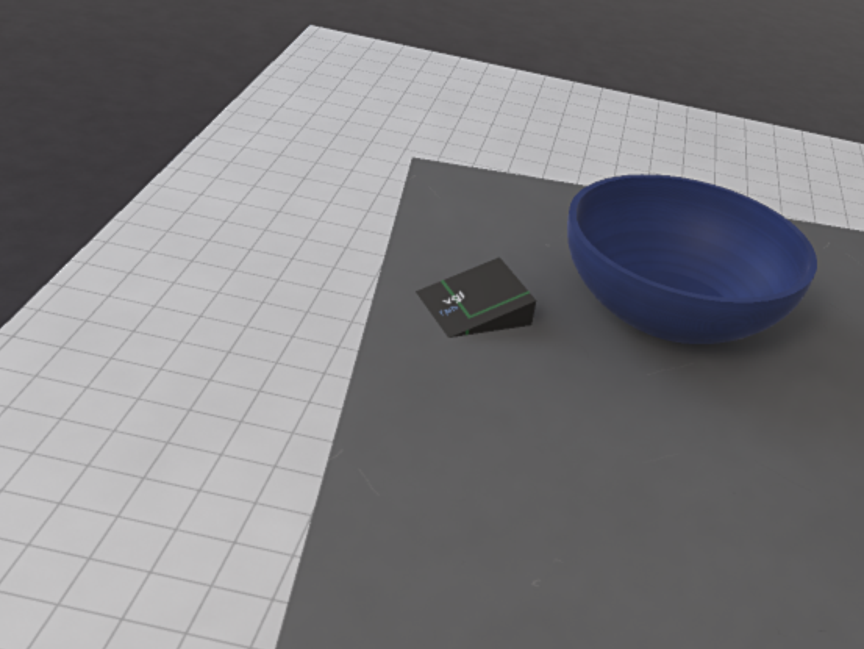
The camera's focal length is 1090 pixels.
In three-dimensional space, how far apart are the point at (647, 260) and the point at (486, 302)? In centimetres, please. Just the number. 12.1
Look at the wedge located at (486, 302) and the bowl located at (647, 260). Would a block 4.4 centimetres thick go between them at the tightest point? No.
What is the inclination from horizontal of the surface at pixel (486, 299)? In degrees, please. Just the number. 18
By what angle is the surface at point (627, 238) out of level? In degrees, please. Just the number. 47
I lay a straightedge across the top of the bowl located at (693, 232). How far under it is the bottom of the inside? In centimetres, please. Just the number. 4.7
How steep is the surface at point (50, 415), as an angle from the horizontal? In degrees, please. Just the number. 0
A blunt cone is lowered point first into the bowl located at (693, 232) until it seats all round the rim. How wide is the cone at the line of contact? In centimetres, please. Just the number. 13.0
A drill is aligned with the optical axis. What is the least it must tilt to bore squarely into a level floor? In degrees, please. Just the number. 56
